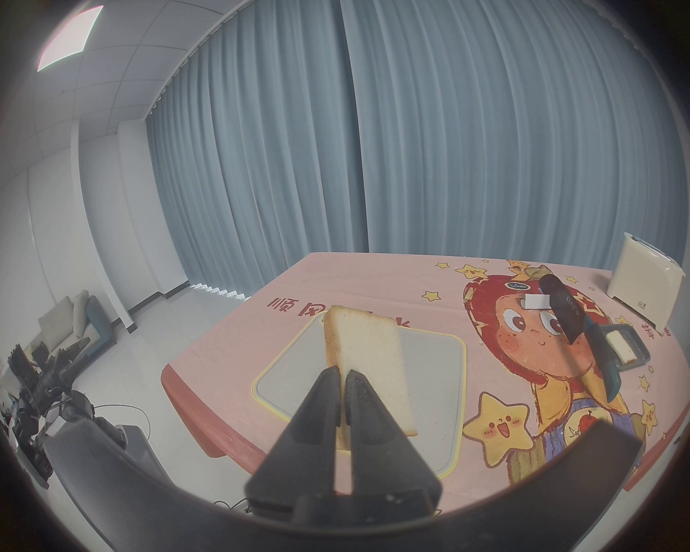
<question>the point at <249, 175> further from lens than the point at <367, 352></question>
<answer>yes</answer>
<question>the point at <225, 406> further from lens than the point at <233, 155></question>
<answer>no</answer>
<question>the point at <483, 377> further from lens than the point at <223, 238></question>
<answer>no</answer>
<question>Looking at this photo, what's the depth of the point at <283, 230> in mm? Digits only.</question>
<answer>1343</answer>
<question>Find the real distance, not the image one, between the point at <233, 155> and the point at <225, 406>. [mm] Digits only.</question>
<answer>1675</answer>
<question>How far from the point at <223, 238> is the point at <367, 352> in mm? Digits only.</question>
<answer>2032</answer>
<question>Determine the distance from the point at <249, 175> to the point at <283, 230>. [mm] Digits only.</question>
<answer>503</answer>
